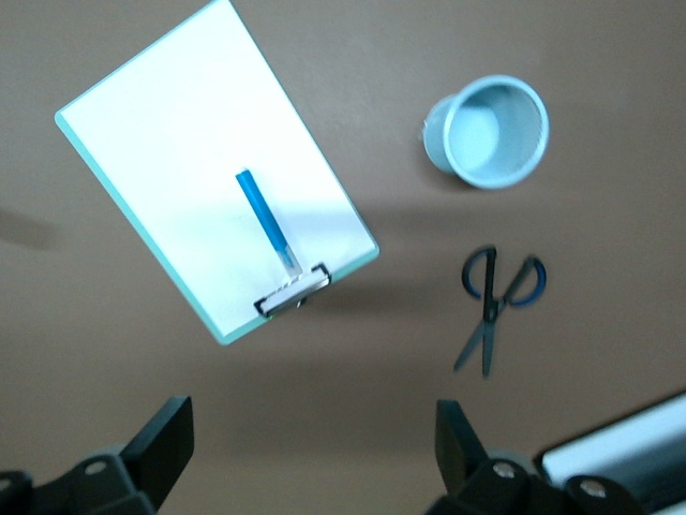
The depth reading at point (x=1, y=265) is 471 millimeters.
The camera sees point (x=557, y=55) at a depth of 423 millimeters.
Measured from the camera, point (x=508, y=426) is 529 millimeters away.
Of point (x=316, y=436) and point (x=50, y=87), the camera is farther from point (x=316, y=436).
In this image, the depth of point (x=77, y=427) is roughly 524 millimeters.
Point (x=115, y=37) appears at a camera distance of 415 millimeters.
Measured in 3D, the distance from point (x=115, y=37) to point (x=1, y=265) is 288 millimeters.
